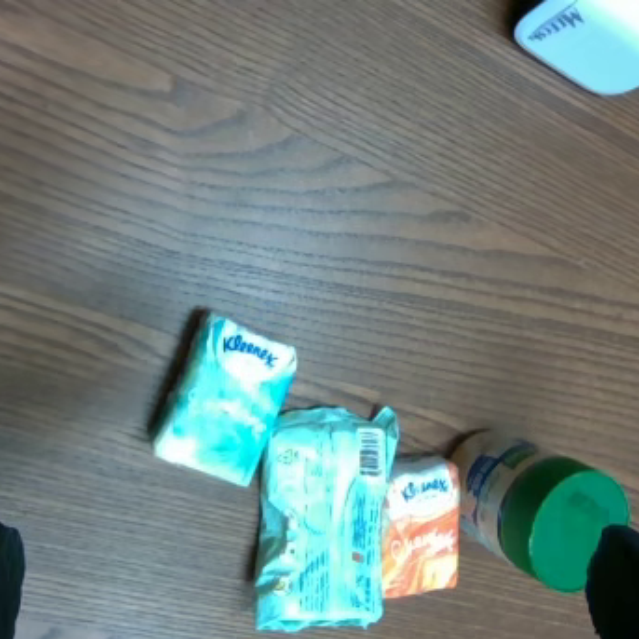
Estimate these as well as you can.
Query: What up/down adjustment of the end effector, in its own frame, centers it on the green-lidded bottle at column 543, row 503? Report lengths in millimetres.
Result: Down: 135 mm
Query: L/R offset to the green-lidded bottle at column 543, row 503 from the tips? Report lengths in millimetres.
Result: Right: 122 mm
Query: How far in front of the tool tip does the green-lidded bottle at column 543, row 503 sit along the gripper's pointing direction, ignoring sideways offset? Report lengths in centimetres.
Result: 16.2 cm
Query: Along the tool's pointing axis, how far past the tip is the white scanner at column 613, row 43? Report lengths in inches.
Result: 11.8 in
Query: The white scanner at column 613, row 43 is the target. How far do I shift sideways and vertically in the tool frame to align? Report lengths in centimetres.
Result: Right: 17.5 cm / up: 7.1 cm
